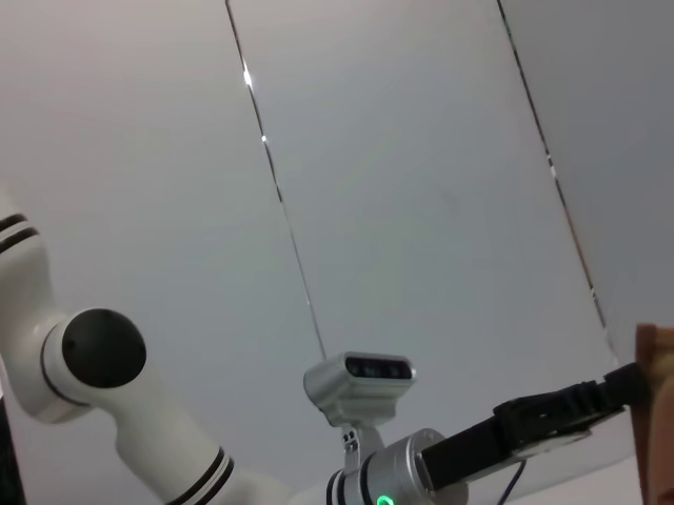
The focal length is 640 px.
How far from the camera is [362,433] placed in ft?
1.64

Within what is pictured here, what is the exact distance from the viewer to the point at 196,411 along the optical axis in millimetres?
799

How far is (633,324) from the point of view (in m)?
0.88

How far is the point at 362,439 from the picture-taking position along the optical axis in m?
0.50

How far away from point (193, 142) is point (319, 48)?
0.23 m

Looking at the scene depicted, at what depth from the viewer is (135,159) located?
0.84m

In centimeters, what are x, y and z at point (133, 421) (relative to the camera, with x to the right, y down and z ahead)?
(-16.3, 13.0, 49.8)

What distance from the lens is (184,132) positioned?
2.814 feet

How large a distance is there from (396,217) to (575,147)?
267 mm

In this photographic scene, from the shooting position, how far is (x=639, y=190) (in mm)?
812

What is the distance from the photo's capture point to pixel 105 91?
0.84 m

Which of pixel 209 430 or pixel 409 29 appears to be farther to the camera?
pixel 409 29

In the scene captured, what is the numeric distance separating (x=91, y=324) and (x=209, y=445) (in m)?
0.14

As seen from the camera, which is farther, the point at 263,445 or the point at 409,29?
the point at 409,29

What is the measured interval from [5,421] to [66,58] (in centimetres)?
46.5

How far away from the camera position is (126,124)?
0.84m

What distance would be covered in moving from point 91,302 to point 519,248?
1.930 ft

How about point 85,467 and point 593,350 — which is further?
point 593,350

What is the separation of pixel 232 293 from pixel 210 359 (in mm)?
89

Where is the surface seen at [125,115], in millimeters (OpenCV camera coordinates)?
(-287, -183, 845)

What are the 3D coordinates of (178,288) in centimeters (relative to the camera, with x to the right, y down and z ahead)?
(-21.2, 4.5, 82.0)
